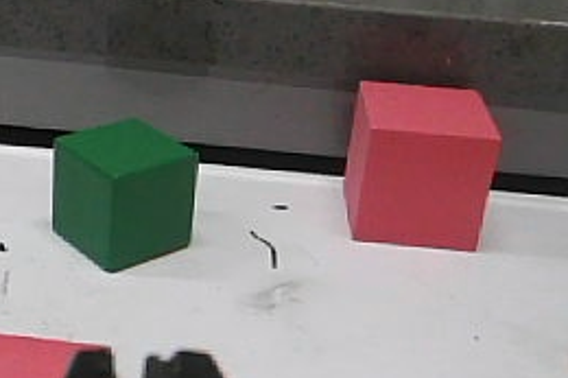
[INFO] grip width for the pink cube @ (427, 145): 6.6 centimeters
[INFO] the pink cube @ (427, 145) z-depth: 49.0 centimeters
